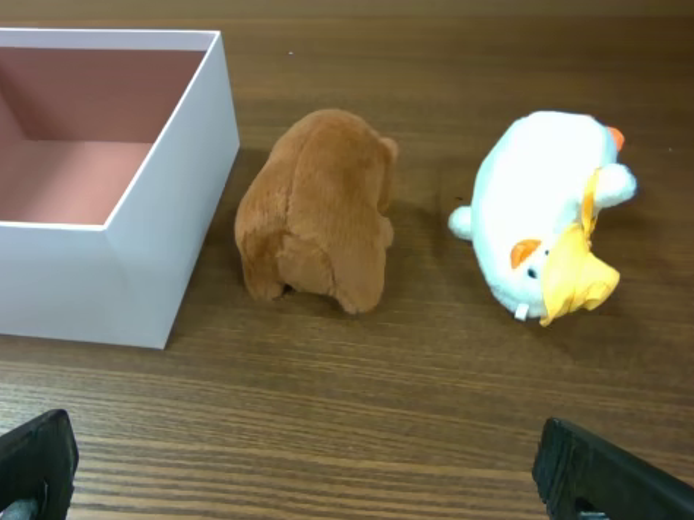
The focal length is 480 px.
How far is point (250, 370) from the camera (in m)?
0.25
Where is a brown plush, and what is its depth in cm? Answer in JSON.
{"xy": [319, 213], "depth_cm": 22.6}
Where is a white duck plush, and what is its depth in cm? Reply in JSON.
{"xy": [538, 219], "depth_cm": 24.3}
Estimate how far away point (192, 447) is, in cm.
22.2
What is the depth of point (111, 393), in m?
0.24
